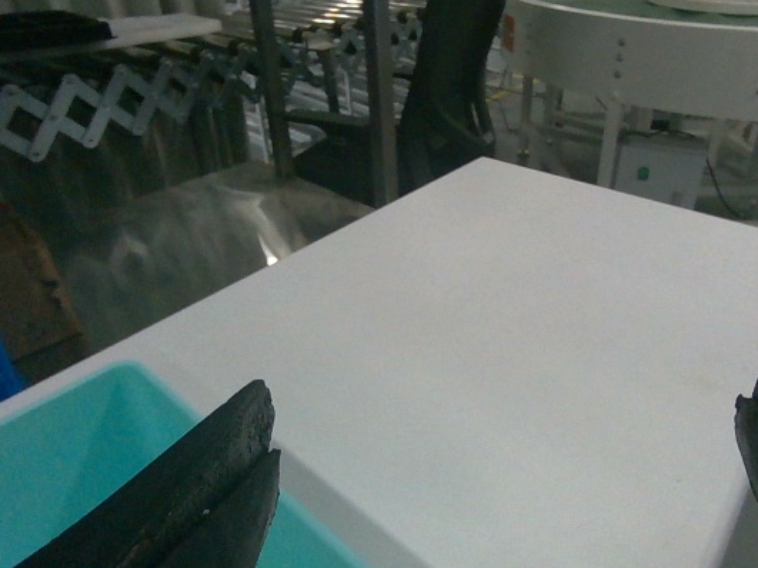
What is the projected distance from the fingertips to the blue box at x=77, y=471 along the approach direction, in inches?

About 5.8 inches, forward only.

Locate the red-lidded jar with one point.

I don't see the red-lidded jar anywhere in the frame.

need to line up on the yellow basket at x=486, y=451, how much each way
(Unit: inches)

I don't see any yellow basket in this image.

